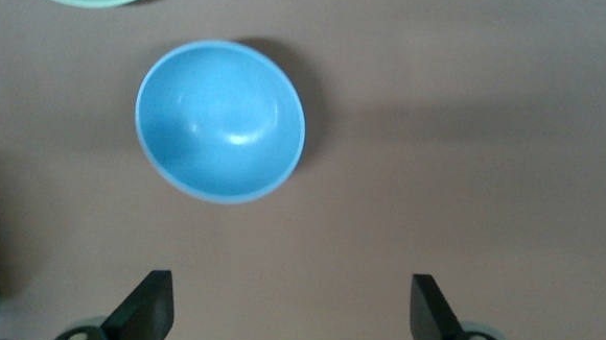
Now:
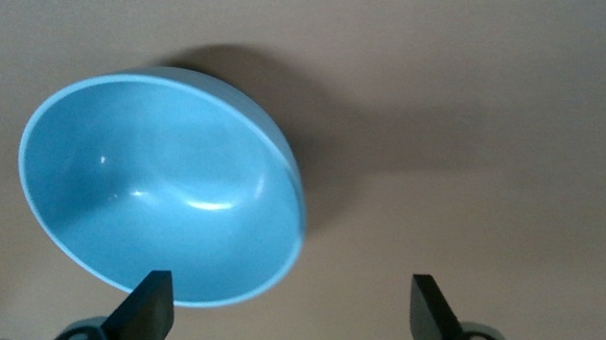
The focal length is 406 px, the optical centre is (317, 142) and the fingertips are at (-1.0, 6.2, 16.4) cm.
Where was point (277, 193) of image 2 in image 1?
[288, 120]
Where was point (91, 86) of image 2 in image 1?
[185, 51]
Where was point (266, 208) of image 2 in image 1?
[280, 132]
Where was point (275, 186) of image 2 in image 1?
[287, 117]
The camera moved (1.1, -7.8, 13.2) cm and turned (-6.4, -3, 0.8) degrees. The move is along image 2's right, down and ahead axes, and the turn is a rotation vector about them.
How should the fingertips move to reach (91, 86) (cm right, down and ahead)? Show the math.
Match in image 1: (185, 51)
Lens distortion: small
With the camera's turn undone = (185, 51) rotated by (6.4, 3, -0.8) degrees = (203, 6)
Shift in x = 203 - 91 = 112 px
Pixels from centre = 203 - 317 = -114 px
Depth = (focal length · move right - pixels from centre · move ahead) / shift = (406 · 1.1 - (-114) · 13.2) / 112 = (446.6 - (-1504.8)) / 112 = 1951.4 / 112 = 17.4 cm
Right of the camera = (x - centre x) · depth / focal length = (91 - 317) · 17.4 / 406 = -9.7 cm
Down from the camera = (y - centre y) · depth / focal length = (86 - 142) · 17.4 / 406 = -2.4 cm
Offset = (right, down, depth) - fingertips = (-9.7, -2.4, 17.4) - (-1.0, 6.2, 16.4) = (-8.7, -8.6, 1.0) cm
Would closing now pinch that exact spot? no
